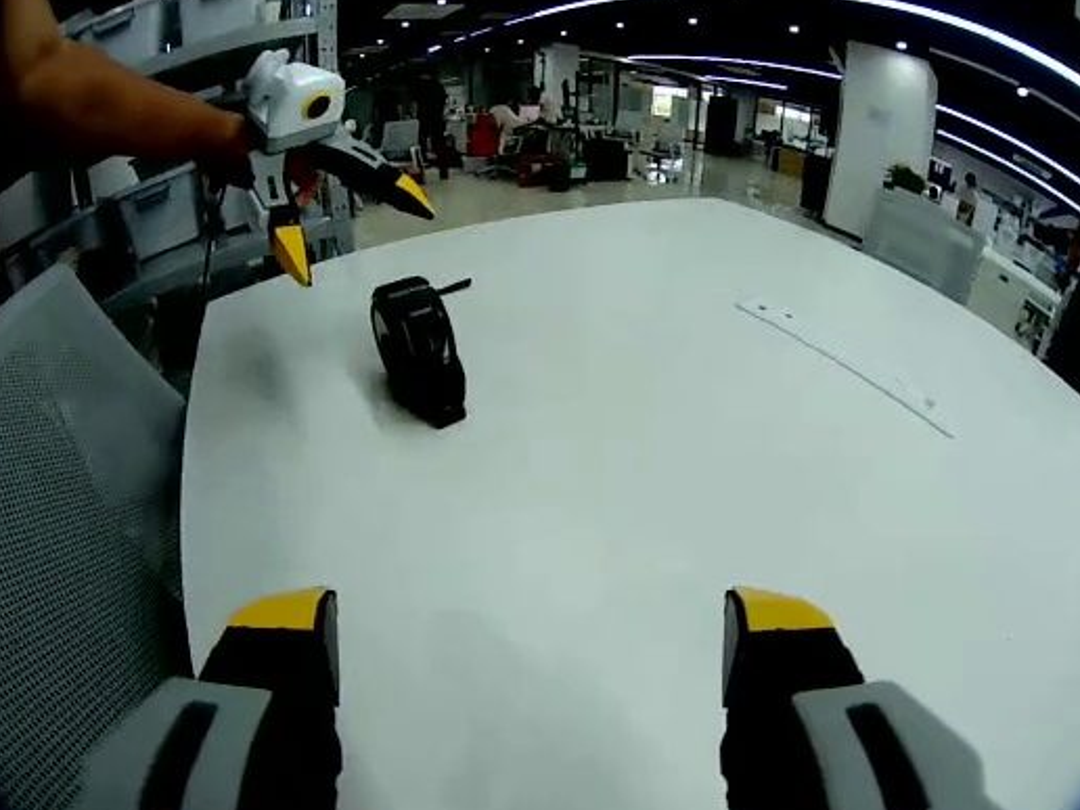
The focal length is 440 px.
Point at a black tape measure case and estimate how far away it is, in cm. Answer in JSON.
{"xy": [413, 329], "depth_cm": 28.5}
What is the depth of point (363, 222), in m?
3.366
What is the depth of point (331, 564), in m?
0.211
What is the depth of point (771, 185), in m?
4.768
